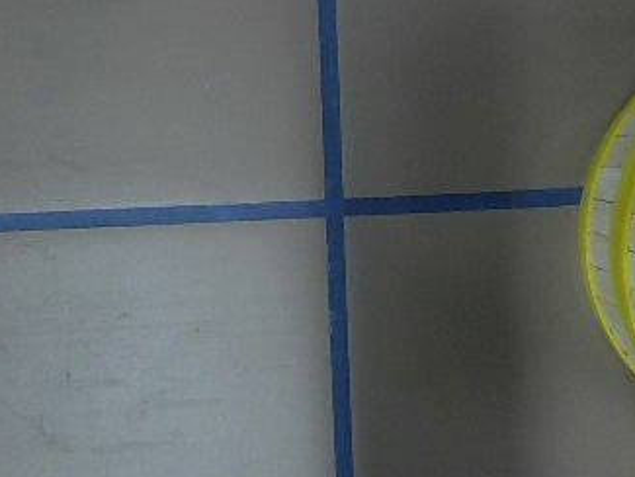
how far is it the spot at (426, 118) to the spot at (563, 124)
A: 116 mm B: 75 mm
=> B: 75 mm
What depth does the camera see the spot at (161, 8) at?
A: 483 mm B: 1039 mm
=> A: 483 mm
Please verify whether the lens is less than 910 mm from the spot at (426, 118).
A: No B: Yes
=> B: Yes
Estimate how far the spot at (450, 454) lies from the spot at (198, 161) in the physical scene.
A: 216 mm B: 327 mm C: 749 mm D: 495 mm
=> A: 216 mm
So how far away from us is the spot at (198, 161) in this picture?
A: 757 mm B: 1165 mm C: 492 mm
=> C: 492 mm
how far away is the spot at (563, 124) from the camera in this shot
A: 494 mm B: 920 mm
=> A: 494 mm
